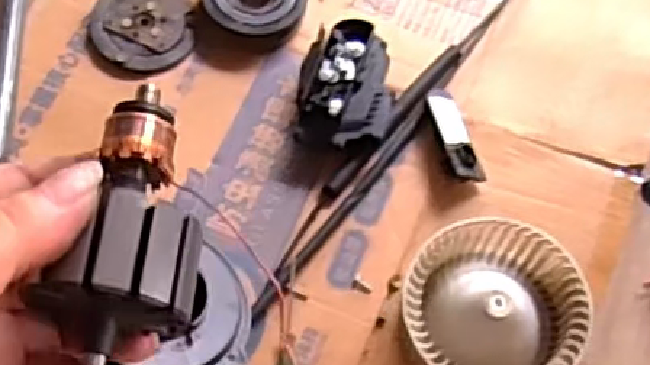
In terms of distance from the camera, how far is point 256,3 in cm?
87.1

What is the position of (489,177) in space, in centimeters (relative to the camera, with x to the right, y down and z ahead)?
(15.0, -0.5, 82.1)

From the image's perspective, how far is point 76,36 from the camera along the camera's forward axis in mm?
853

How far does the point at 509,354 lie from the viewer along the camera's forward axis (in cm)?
70.6

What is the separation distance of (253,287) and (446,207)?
194 mm

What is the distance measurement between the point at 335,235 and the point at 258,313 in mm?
101

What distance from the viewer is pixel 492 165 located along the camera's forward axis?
828 millimetres

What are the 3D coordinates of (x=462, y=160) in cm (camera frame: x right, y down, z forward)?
(12.2, -2.0, 80.0)

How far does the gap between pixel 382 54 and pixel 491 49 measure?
0.413ft

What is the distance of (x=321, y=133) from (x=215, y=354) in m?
0.22

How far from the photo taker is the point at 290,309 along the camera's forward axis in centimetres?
75.5

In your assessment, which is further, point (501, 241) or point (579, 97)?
point (579, 97)

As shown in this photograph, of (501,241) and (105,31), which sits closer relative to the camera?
(501,241)

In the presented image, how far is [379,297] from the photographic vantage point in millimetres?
769

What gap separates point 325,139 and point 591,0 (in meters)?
0.32

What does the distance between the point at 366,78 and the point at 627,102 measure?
0.820 ft

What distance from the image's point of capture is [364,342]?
0.75m

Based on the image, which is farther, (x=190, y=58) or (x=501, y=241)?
(x=190, y=58)

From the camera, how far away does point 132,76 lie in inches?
33.10

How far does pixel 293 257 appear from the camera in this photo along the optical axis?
77.0cm

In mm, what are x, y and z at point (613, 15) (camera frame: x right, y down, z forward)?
(281, -164, 882)
